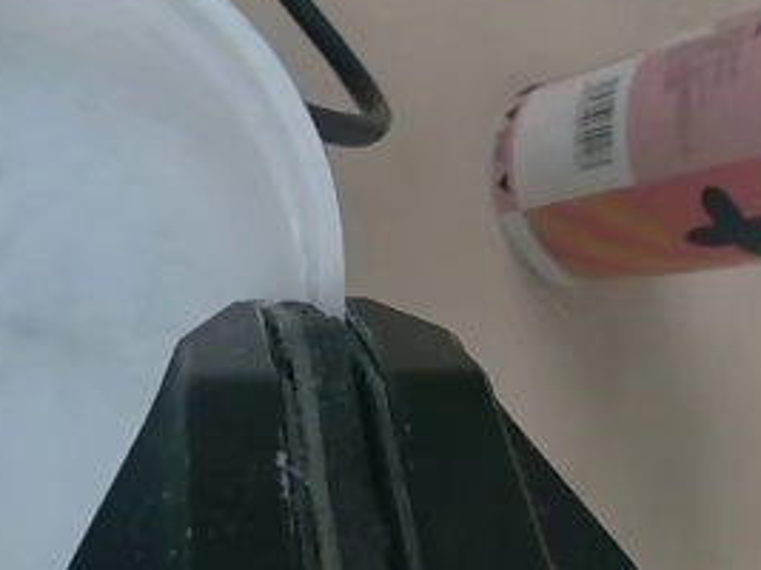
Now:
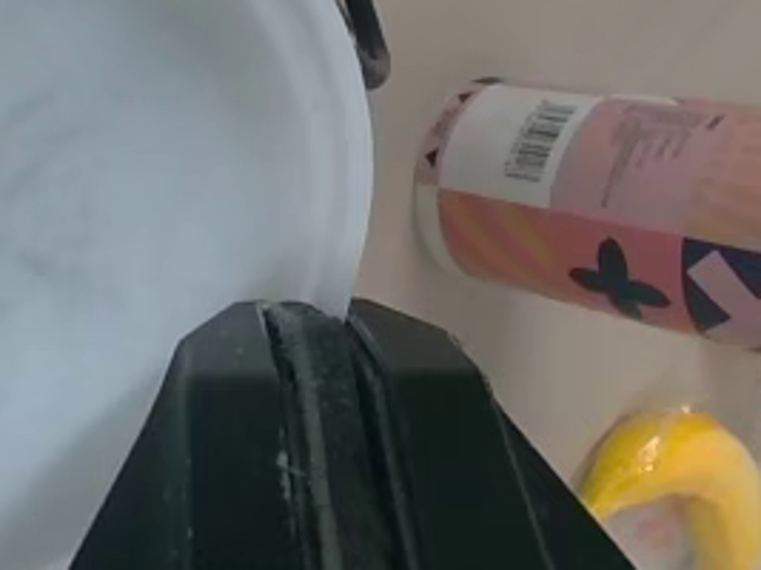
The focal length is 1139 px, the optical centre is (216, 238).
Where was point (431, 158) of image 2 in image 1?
[504, 184]
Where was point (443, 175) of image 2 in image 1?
[521, 195]
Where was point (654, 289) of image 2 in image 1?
out of view
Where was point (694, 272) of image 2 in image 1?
out of view
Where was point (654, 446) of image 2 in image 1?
out of view
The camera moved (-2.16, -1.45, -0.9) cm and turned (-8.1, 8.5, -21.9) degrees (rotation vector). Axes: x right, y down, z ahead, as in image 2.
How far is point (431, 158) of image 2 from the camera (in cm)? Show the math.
Match in image 1: (504, 184)
Lens distortion: small
With the camera's turn undone = (504, 184) rotated by (8.1, -8.5, 21.9) degrees = (365, 107)
Disparity in x = 365 - 431 = -66 px
Pixels from centre = 365 - 216 = 149 px
Depth = (focal length * move right - pixels from centre * move ahead) / disparity = (1139 * (-2.16) - 149 * (-0.9)) / (-66) = (-2460.24 - (-134.1)) / (-66) = -2326.14 / (-66) = 35.2 cm
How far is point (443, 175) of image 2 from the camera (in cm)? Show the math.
Match in image 1: (521, 195)
Lens distortion: small
With the camera's turn undone = (521, 195) rotated by (8.1, -8.5, 21.9) degrees = (375, 123)
Disparity in x = 375 - 443 = -68 px
Pixels from centre = 375 - 216 = 159 px
Depth = (focal length * move right - pixels from centre * move ahead) / disparity = (1139 * (-2.16) - 159 * (-0.9)) / (-68) = (-2460.24 - (-143.1)) / (-68) = -2317.14 / (-68) = 34.1 cm
